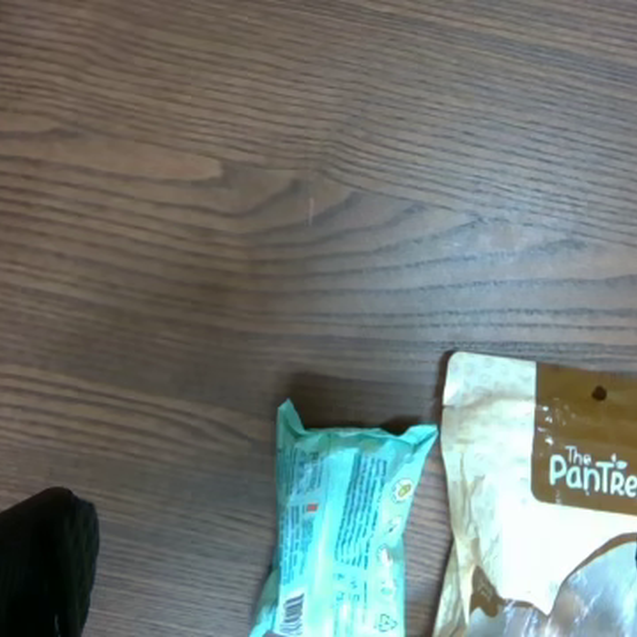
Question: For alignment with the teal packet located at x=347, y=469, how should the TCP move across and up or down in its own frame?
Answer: You'd move 0.7 cm left and 10.8 cm down.

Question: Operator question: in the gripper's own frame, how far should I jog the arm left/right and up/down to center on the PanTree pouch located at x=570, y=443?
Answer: You'd move 10.0 cm right and 10.2 cm down.

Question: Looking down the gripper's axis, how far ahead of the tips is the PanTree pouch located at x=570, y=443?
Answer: 15.0 cm ahead.

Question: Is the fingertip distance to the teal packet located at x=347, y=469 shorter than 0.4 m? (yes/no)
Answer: Yes.

